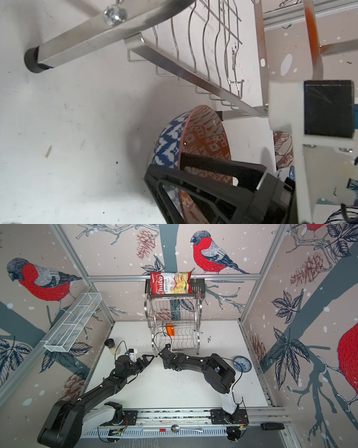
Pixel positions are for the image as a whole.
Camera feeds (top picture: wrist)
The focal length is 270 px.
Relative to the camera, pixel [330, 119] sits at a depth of 16.6 cm.
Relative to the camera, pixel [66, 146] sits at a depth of 19.5 cm.
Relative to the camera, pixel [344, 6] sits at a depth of 78.8 cm.
